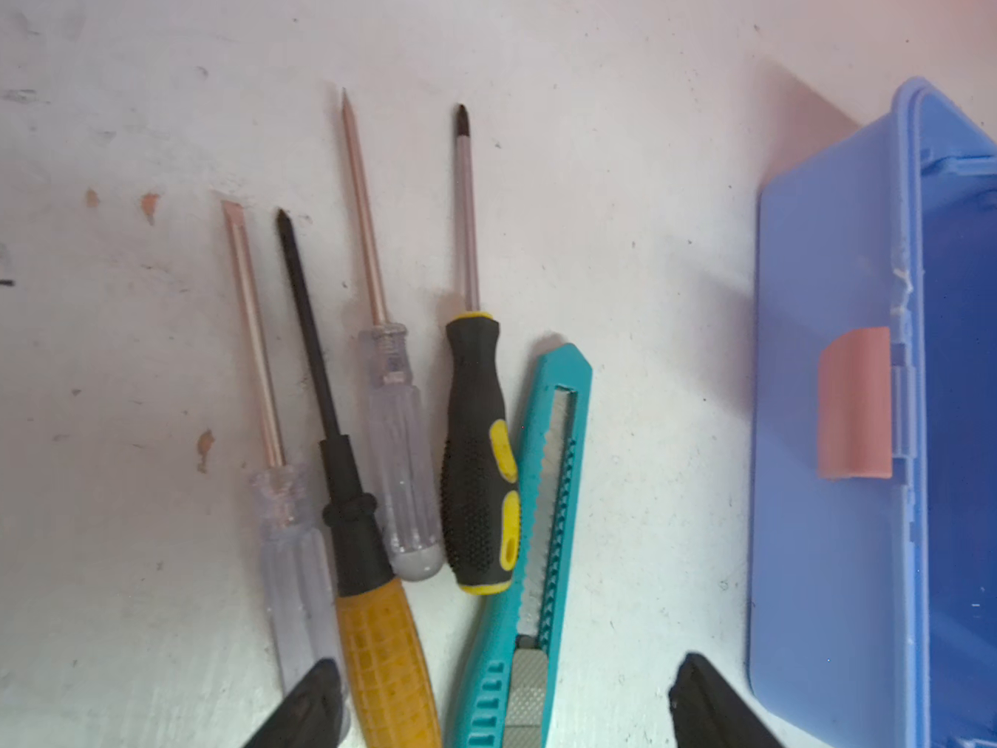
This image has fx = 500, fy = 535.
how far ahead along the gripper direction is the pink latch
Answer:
3.5in.
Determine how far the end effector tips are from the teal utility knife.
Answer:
3.4in.
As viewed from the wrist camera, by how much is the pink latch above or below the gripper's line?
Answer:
Up 0.4in.
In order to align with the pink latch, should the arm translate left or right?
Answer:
Right.
